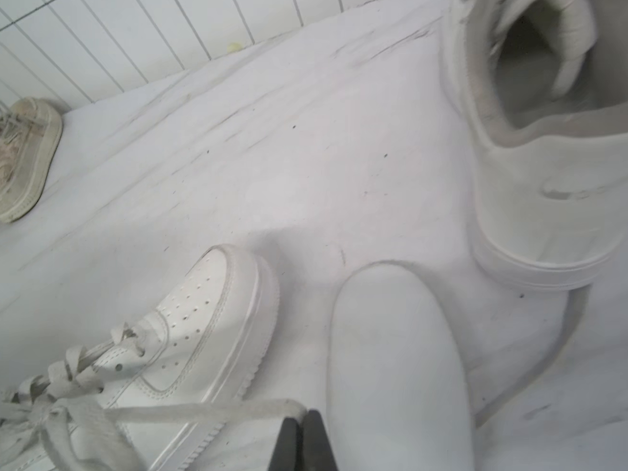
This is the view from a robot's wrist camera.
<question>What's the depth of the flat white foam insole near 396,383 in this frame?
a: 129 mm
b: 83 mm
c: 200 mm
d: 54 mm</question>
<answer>c</answer>
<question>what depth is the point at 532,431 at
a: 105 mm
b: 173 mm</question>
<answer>b</answer>
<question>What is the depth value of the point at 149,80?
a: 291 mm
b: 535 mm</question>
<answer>b</answer>
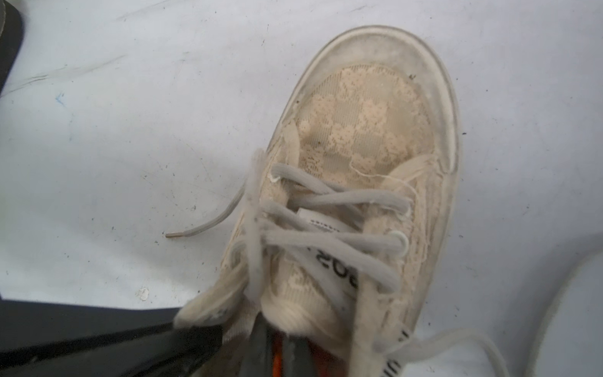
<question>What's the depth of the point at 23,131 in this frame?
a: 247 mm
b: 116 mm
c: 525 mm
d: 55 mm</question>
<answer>a</answer>
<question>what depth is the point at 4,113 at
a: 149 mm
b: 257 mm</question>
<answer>b</answer>
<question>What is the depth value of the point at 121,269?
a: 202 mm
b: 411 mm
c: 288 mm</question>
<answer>a</answer>
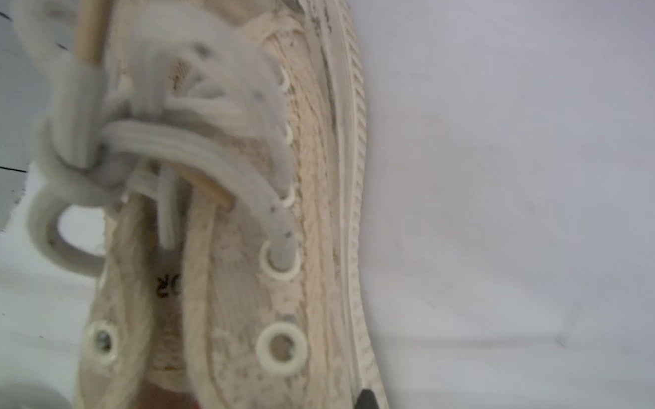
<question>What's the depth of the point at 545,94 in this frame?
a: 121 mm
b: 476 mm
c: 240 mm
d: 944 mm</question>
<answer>a</answer>
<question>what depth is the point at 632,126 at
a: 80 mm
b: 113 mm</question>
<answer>b</answer>
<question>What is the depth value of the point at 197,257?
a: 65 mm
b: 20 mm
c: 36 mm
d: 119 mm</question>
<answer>a</answer>
